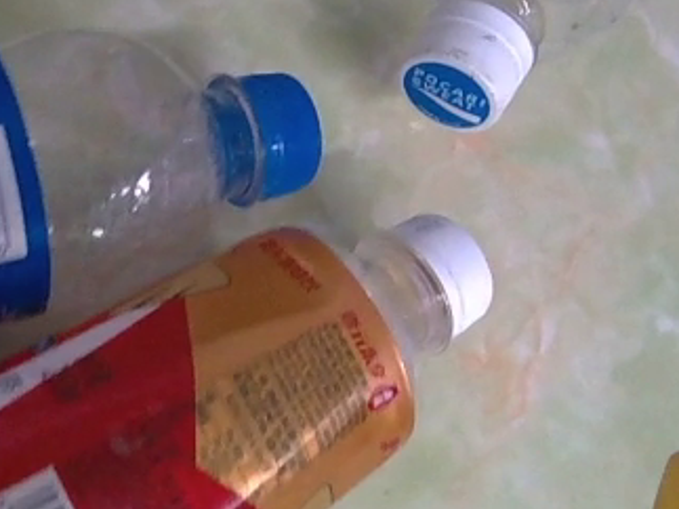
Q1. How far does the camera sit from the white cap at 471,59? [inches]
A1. 8.2 inches.

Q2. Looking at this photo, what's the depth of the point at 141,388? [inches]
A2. 5.7 inches.

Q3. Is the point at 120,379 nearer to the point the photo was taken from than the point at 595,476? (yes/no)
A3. Yes.

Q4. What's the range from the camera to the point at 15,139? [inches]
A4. 5.6 inches.

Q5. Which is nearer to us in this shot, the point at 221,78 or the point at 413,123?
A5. The point at 221,78.

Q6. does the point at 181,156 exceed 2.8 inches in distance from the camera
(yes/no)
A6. Yes.

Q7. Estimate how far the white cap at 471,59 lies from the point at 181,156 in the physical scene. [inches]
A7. 3.3 inches.

